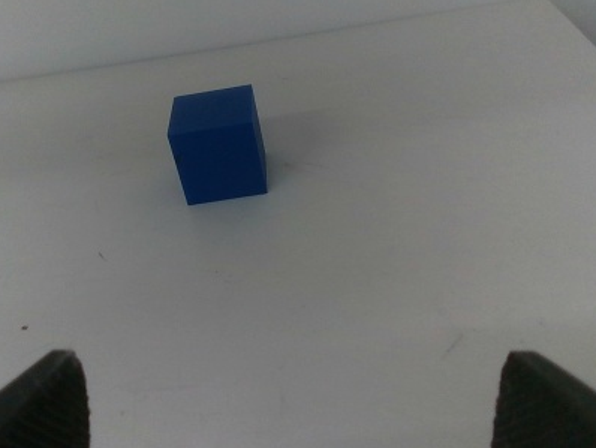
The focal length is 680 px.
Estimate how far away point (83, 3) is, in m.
0.619
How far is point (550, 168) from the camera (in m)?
0.389
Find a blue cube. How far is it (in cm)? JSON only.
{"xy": [216, 141], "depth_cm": 39.6}
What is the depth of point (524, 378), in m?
0.105
